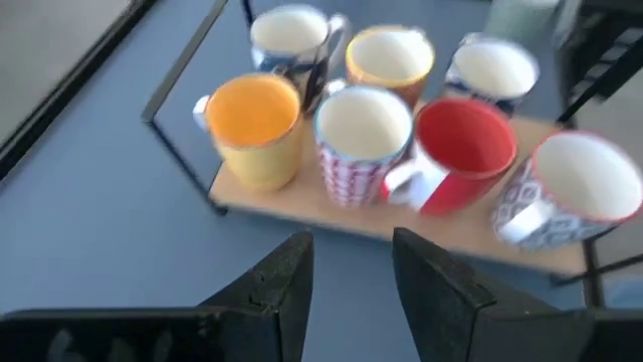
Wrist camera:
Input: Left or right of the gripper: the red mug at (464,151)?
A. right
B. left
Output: A
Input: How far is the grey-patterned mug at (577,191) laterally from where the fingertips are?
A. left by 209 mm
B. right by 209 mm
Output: B
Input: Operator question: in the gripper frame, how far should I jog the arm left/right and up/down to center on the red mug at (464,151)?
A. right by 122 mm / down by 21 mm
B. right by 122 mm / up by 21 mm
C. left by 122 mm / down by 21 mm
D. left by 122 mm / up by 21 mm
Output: A
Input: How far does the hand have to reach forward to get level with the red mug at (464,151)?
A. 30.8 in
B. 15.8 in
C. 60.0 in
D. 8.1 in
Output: D
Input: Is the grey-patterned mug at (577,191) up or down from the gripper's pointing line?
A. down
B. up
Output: A
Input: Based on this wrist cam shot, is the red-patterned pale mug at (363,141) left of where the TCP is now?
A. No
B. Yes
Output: A
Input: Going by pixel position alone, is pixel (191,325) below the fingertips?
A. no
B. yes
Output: B
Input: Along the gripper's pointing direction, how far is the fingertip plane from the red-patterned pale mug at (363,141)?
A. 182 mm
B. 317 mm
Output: A
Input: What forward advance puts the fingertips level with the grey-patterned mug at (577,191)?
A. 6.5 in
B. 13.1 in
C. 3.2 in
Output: A
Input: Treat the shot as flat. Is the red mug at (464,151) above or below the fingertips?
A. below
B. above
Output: B
